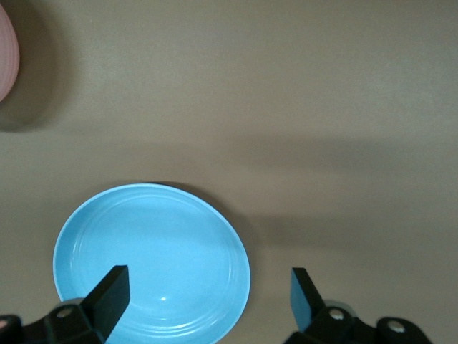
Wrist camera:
I'm teleoperating. How do I nudge the gripper in its own frame to get to the pink bowl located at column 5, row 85? In centimetres, please.
Answer:
17.9 cm to the left, 12.5 cm up and 8.4 cm forward, relative to the hand.
fingertips to the blue plate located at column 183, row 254, forward component along the approach axis only? In centimetres, please.
Answer:
12.3 cm in the pointing direction.
Where does the blue plate sit, left or right, with respect to the gripper?
Answer:
Left.
